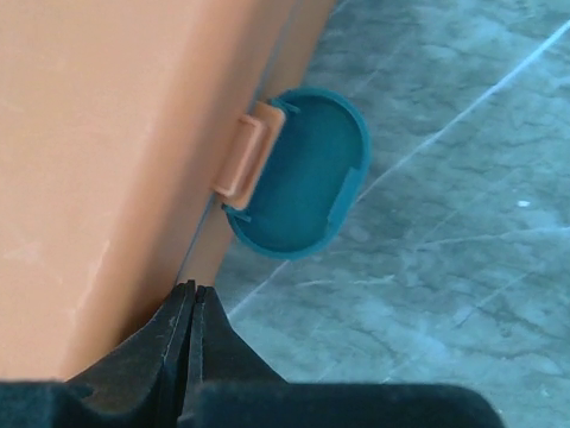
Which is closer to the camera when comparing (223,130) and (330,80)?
(223,130)

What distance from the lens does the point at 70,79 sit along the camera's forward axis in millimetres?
121

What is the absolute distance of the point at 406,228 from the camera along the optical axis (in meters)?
0.255

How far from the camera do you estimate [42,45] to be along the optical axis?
0.123 meters

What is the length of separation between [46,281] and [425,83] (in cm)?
19.4

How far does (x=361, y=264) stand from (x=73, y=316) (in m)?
0.164

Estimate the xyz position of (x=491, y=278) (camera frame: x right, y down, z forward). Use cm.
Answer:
(9.5, 3.0, 25.4)

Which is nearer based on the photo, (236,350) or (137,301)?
(236,350)

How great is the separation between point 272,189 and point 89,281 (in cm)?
7.8

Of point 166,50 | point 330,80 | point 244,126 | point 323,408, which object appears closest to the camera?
point 323,408

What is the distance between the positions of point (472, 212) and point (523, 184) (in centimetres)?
2.5

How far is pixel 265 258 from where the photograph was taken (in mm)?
260

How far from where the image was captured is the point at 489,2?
24.5cm

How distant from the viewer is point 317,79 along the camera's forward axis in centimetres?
25.3

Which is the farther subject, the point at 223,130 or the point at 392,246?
the point at 392,246

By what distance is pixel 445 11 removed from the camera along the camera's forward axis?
246mm

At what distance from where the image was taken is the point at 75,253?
119 millimetres

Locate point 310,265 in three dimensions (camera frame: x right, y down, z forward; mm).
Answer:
(12, 26, 259)

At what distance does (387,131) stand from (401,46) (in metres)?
0.039

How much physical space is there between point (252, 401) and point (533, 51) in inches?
10.00

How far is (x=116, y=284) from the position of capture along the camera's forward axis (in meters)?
0.120

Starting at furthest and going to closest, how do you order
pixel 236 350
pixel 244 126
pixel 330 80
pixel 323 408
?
1. pixel 330 80
2. pixel 244 126
3. pixel 236 350
4. pixel 323 408

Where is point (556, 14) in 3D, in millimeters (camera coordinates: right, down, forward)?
(117, -86, 244)
